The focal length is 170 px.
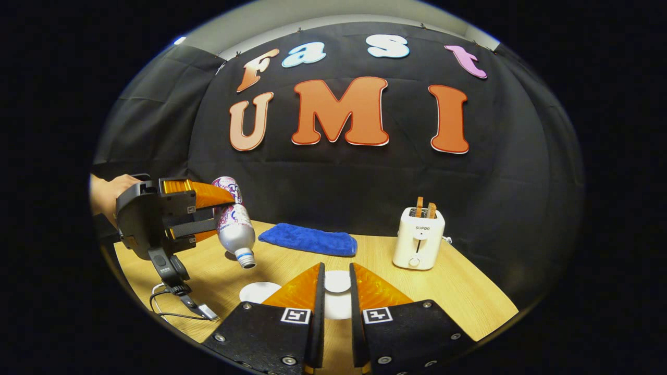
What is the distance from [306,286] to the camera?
0.341ft

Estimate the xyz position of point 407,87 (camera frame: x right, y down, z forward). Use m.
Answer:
(0.261, -0.427, 0.450)

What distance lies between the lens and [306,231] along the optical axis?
644mm

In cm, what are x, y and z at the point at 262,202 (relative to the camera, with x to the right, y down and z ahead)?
(-34.7, 5.9, 73.7)

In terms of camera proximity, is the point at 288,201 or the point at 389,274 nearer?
the point at 389,274

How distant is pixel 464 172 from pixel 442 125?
193 millimetres

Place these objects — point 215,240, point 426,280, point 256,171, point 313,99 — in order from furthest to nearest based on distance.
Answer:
point 256,171
point 313,99
point 215,240
point 426,280

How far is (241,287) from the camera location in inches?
11.12

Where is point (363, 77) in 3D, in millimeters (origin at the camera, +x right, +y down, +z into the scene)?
(111, -505, 501)

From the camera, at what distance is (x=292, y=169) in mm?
666

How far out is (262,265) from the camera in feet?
1.316

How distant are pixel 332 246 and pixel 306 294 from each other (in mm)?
449

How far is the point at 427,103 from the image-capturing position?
1.437 ft

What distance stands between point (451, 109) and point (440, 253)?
0.557m

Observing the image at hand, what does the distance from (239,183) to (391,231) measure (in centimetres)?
76.4

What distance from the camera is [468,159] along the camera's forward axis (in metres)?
0.426

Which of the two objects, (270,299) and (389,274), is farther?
(389,274)

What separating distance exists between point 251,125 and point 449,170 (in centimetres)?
89.2

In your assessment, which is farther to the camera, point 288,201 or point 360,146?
point 288,201

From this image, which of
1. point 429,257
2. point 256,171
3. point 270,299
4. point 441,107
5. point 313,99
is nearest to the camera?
point 270,299

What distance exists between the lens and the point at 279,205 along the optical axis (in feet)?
2.342

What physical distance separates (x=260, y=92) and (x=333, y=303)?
0.981 m

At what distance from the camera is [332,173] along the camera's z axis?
0.621 metres
